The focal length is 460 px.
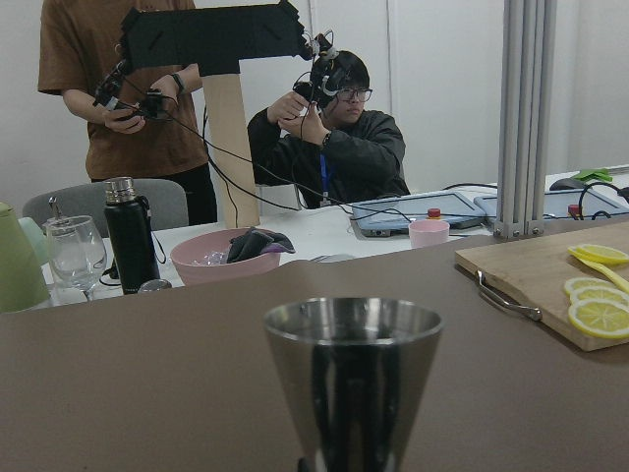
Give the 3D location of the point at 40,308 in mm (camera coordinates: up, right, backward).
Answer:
(-101, -398, -662)

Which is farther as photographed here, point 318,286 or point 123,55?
point 123,55

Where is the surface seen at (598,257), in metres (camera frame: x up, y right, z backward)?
(-0.022, 0.335, -0.539)

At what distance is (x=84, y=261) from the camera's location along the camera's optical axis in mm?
678

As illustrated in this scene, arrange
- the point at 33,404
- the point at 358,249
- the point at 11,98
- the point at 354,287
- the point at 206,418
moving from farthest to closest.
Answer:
the point at 11,98 > the point at 358,249 > the point at 354,287 > the point at 33,404 > the point at 206,418

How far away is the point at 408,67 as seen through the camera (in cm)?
262.5

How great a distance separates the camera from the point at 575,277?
1.709 feet

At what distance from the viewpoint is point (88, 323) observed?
55.8 cm

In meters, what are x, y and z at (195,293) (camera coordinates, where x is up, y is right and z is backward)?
(-0.073, -0.161, -0.612)

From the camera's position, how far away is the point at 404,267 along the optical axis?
631 mm

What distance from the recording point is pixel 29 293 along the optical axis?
0.657 m

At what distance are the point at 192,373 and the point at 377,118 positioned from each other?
1374mm

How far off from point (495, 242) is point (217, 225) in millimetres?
814

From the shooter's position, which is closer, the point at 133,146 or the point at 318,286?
the point at 318,286

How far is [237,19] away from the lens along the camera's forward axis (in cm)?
109.4

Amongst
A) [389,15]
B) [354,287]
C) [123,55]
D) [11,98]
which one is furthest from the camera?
[389,15]

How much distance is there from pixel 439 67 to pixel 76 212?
2.161m

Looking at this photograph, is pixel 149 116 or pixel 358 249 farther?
pixel 149 116

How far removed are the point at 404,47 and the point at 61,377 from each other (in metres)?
2.572

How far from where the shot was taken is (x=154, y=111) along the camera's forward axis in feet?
4.127

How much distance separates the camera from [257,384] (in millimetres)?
414

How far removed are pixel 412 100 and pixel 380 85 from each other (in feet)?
0.704

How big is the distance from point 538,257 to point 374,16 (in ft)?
7.518
